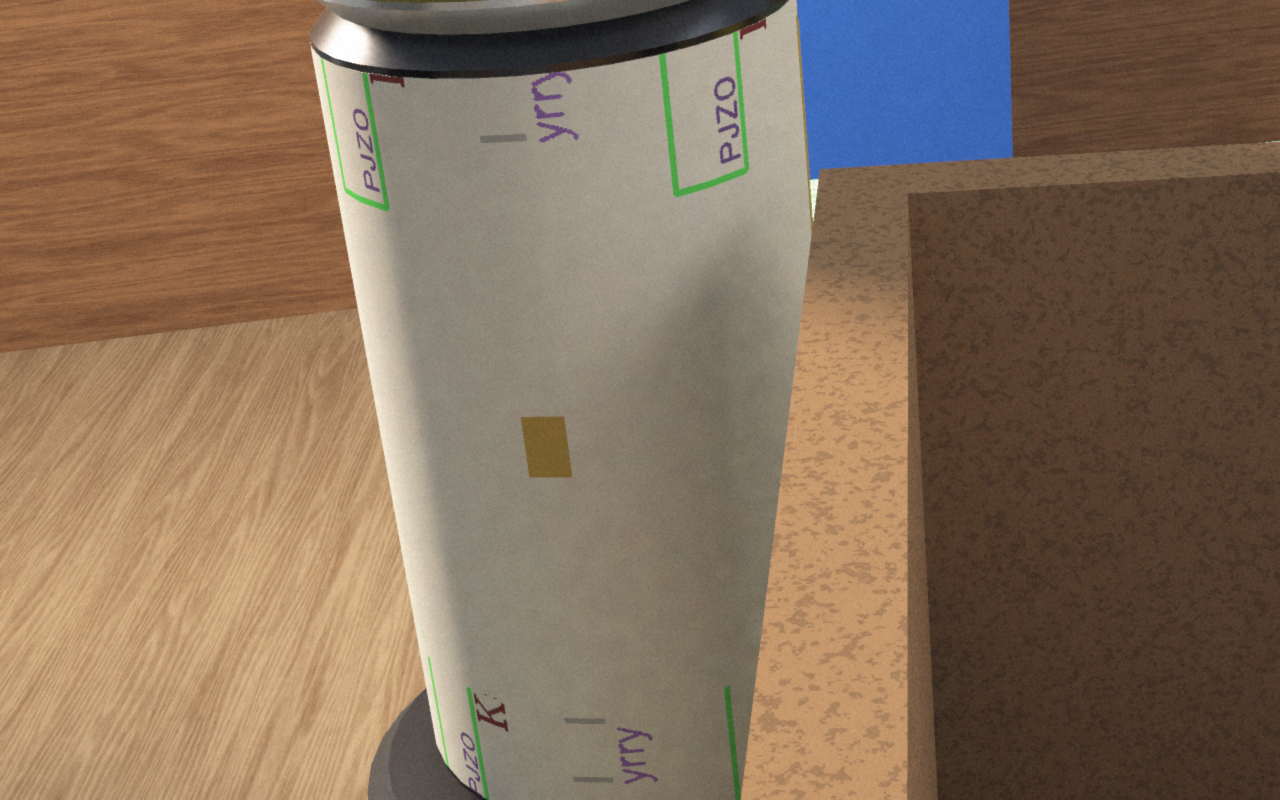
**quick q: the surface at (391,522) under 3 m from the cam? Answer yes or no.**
yes

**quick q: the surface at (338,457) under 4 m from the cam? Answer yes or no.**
yes

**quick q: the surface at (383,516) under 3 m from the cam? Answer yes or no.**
yes

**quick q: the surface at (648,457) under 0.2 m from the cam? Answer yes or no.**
no

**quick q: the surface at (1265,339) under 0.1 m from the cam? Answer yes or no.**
no

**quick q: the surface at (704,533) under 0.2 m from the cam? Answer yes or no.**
no

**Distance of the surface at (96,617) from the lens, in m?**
I'd say 2.04 m.

